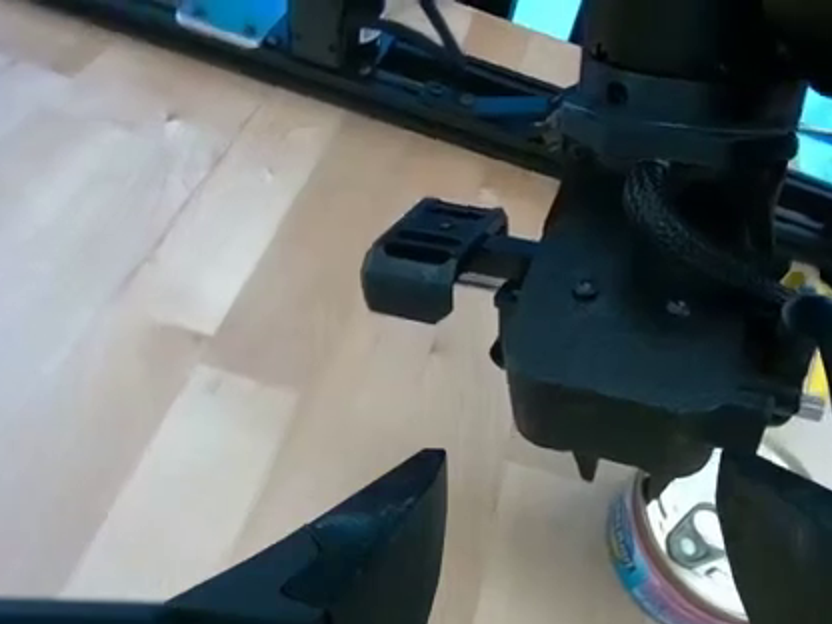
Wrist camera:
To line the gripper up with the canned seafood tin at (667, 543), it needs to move 5.1 cm right.
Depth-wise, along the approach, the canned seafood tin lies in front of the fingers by 11.2 cm.
